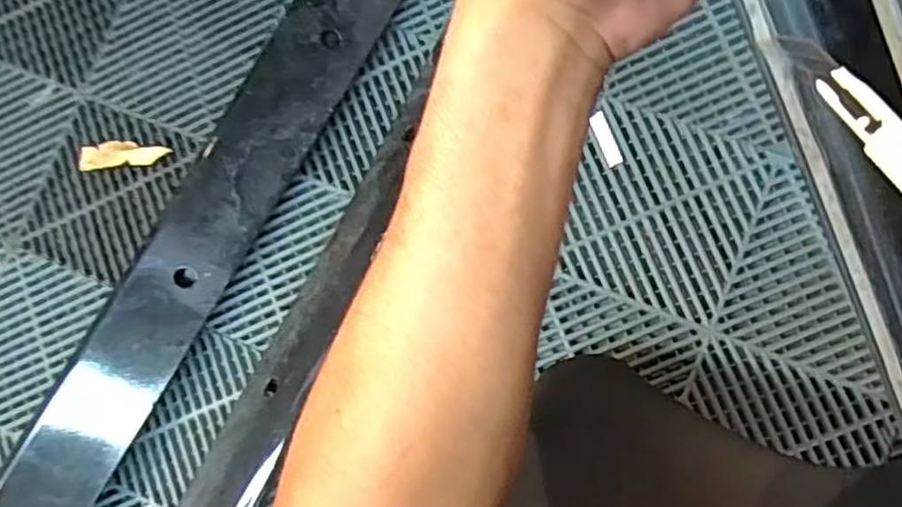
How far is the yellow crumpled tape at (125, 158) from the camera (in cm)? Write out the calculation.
Edges: (78, 159), (172, 150)
Actual size ≈ 11.1 cm
Size in the image = √((172 − 78)² + (159 − 150)²) = 94 px
Focal length ≈ 680 px
Distance = focal length × actual size / size in the image = 680 × 11.1 / 94 = 80.3 cm
